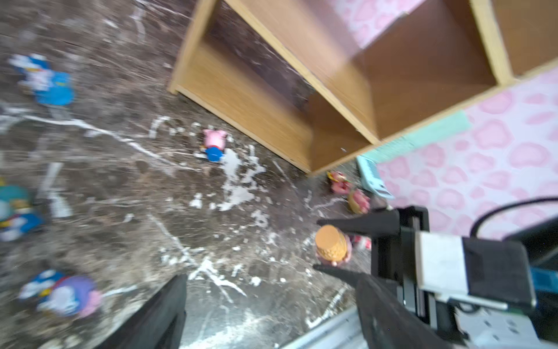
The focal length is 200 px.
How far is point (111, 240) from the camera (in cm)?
21.2
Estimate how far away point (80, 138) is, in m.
0.222
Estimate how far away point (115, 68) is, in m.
0.268
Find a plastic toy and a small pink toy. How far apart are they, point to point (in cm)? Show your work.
Plastic toy: pixel (341, 185), depth ≈ 48.4 cm
Small pink toy: pixel (214, 142), depth ≈ 30.4 cm
Gap in the image plane ≈ 27.3 cm
Depth gap = 48.4 − 30.4 = 18.0 cm
Total distance = √(gap in the image plane² + depth gap²) = √(27.3² + 18.0²) = 32.7 cm
